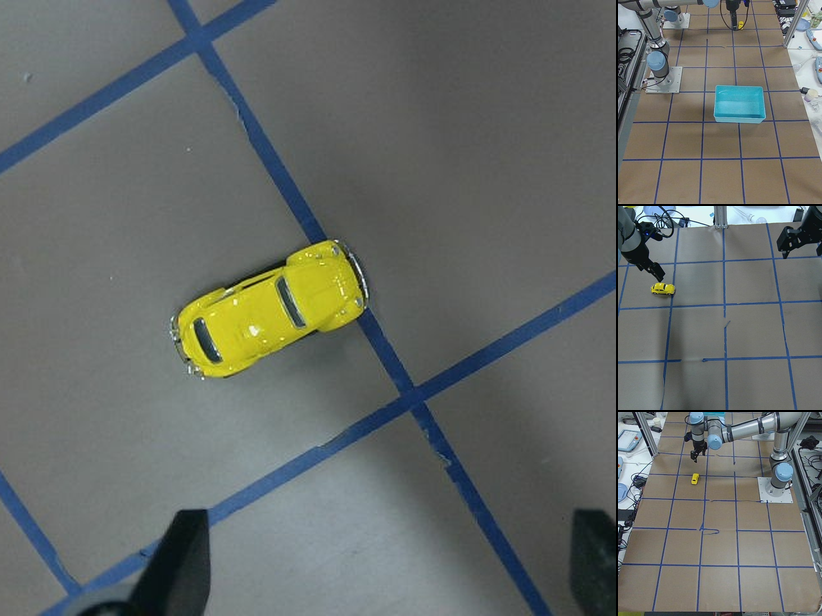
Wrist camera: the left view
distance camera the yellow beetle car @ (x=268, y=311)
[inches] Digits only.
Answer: 12.4
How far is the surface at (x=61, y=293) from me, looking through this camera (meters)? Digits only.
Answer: 0.348
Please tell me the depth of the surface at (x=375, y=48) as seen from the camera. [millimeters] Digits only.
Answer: 322
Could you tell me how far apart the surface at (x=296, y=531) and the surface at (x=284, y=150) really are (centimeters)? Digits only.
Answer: 22.3
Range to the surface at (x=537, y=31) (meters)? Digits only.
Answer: 0.316
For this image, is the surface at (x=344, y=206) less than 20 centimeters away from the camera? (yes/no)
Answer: no
